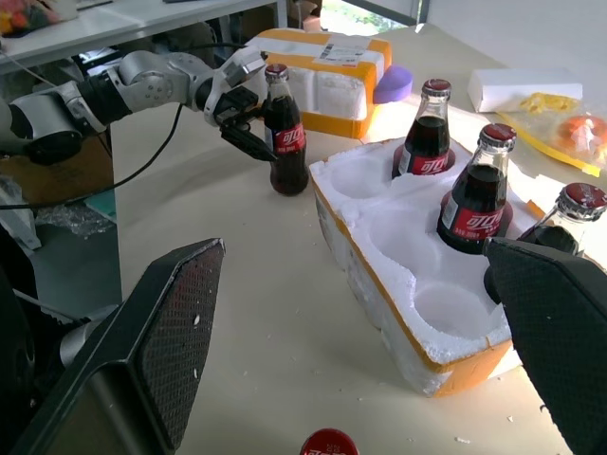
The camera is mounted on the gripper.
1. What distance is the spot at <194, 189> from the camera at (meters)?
0.547
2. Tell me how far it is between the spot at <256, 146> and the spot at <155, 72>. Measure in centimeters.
15.2
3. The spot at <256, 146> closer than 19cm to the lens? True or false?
false
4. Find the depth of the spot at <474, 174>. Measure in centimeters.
31.6
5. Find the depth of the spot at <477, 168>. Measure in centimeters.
31.6
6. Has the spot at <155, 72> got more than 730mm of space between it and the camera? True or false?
false
